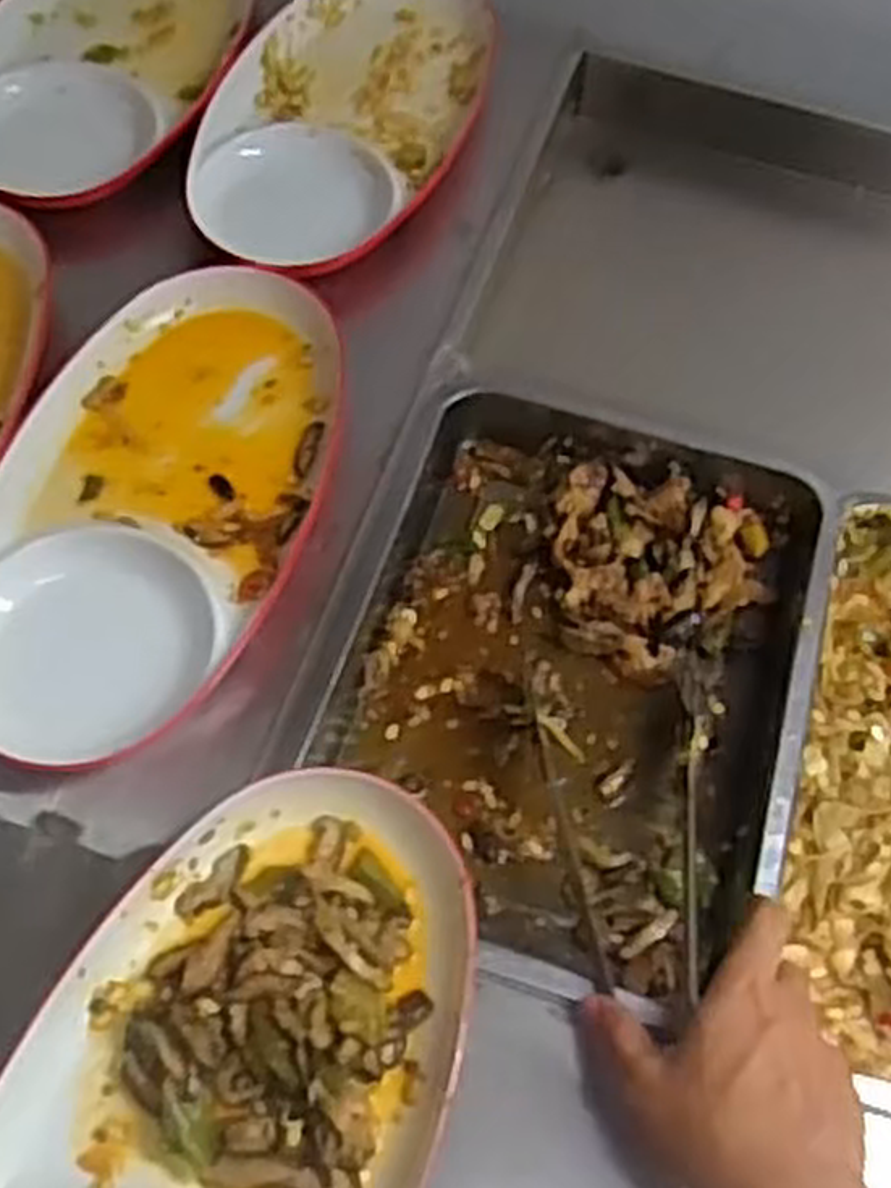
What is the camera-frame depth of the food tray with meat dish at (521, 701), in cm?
73.4
